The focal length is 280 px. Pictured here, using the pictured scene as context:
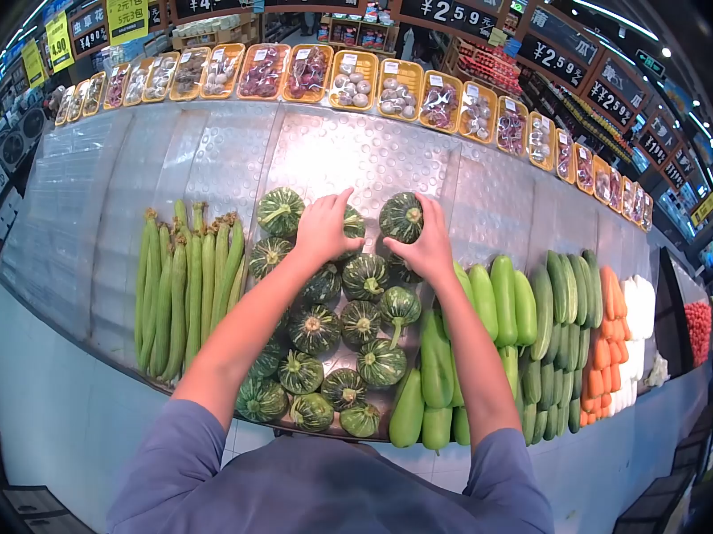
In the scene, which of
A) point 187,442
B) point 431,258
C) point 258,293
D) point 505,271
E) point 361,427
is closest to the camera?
point 187,442

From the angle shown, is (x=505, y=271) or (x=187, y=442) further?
(x=505, y=271)

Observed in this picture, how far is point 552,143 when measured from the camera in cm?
64.4

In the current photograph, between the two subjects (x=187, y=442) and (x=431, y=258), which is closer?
(x=187, y=442)

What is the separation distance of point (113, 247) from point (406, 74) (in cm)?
98.4

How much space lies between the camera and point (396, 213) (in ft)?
1.625

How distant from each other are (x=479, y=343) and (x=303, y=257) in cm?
32.6

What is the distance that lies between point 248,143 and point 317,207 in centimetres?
28.9

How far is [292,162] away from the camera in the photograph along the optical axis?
0.616 metres

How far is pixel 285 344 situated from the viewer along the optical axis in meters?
0.568

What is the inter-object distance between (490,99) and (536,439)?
101.7cm

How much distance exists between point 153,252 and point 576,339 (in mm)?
1221

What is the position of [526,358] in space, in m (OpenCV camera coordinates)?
(0.464, 0.249, 0.613)

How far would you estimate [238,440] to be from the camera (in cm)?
121.7

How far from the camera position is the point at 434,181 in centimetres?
65.0

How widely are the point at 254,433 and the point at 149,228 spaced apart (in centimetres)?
127.7

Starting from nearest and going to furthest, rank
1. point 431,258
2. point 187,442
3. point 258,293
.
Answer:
point 187,442
point 258,293
point 431,258

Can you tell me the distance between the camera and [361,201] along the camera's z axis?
63.5 cm

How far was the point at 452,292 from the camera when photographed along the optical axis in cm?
44.0

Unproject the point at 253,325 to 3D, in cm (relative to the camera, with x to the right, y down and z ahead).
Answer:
(-15.5, 8.8, 38.5)

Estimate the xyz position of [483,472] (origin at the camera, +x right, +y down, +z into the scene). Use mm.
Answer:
(165, 266, 251)

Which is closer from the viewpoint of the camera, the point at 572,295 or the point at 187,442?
the point at 187,442

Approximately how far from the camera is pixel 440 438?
54.2 centimetres
